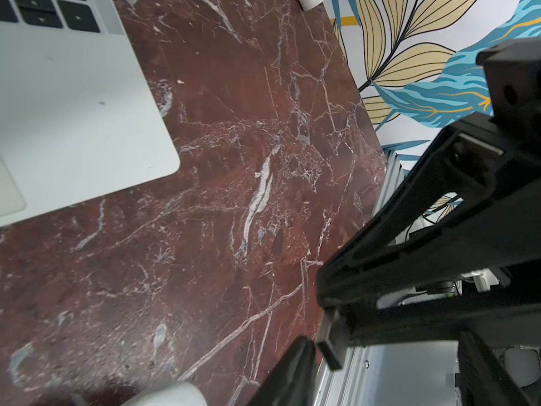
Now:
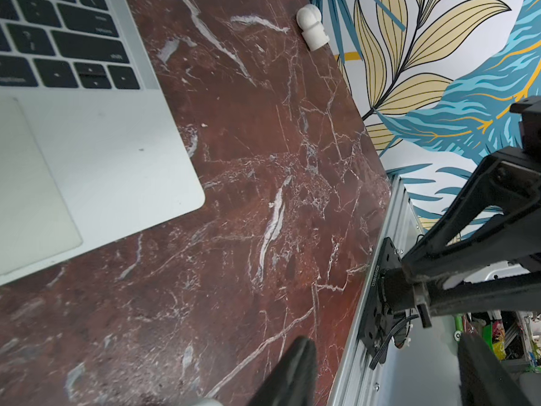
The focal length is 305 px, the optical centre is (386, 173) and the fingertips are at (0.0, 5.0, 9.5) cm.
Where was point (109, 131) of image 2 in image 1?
[60, 79]
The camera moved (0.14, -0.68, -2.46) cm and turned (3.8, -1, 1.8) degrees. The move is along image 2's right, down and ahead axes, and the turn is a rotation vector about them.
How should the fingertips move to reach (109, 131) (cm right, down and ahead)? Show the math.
Same point in image 1: (60, 79)
Lens distortion: small
Without the rotation = (60, 79) rotated by (-3.8, 1, -1.8) degrees = (74, 112)
Shift in x = 74 − 109 = -35 px
Pixels from centre = 74 − 386 = -312 px
Depth = (focal length × move right − pixels from centre × move ahead) ÷ shift = (305 × 0.14 − (-312) × (-2.46)) ÷ (-35) = (42.7 − 767.52) ÷ (-35) = -724.82 ÷ (-35) = 20.7 cm
Right of the camera ≈ -18.9 cm
Down from the camera ≈ -2.6 cm
Offset = (right, down, depth) − fingertips = (-18.9, -2.6, 20.7) − (0.0, 5.0, 9.5) = (-18.9, -7.6, 11.2) cm
Between the fingers? no
